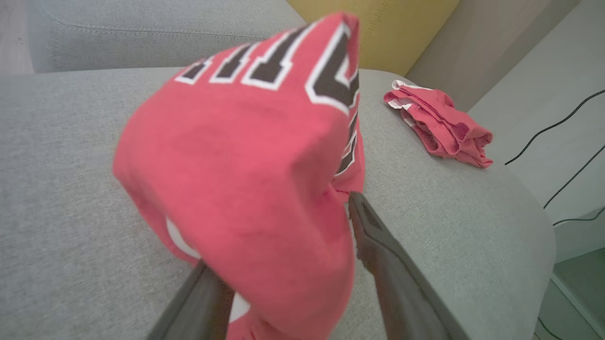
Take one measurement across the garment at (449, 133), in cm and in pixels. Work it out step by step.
Actual size ~ 20.7 cm
Edges: (392, 85), (488, 166)
Size in pixels = sqrt((488 - 392)**2 + (166 - 85)**2) = 126 px
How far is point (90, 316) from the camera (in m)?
0.113
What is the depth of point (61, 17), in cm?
31.1
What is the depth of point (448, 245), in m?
0.240
